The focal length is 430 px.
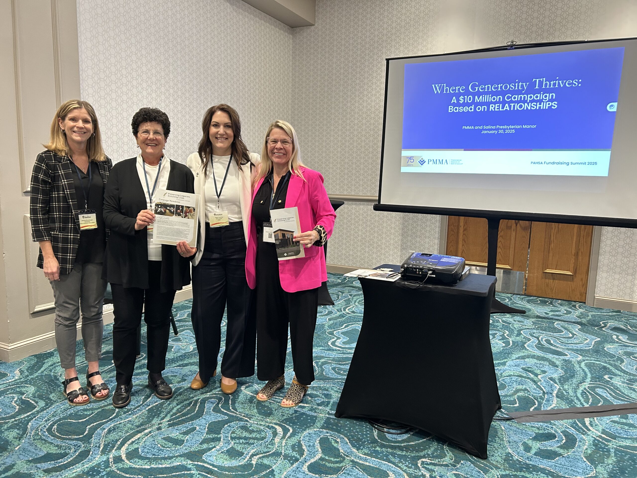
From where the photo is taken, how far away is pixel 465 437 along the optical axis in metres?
1.87

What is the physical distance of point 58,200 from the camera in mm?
2131

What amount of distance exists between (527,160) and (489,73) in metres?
0.78

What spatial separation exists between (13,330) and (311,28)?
456cm

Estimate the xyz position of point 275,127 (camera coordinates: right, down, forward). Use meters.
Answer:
(-0.21, -0.55, 2.11)

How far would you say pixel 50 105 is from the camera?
283 cm

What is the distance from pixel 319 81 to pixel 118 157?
289cm

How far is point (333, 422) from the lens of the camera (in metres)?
2.11

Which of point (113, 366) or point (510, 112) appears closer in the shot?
point (113, 366)

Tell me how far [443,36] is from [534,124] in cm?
183

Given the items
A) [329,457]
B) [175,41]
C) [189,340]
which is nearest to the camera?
[329,457]

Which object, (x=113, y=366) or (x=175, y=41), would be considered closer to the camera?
(x=113, y=366)

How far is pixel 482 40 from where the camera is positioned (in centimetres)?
450

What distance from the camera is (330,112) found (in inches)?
212

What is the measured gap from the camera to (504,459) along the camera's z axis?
1.85 meters

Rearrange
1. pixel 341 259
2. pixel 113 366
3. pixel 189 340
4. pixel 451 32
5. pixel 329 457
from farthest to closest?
pixel 341 259 → pixel 451 32 → pixel 189 340 → pixel 113 366 → pixel 329 457

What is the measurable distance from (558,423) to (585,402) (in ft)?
1.15

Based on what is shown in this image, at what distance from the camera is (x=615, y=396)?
8.08ft

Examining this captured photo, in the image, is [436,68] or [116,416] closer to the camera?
[116,416]

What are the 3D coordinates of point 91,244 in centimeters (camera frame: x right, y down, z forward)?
(-117, 3, 222)

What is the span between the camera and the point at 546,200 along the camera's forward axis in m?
3.39

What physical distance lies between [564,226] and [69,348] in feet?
14.4

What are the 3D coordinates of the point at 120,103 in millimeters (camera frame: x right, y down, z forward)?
(-1564, -1074, 3414)
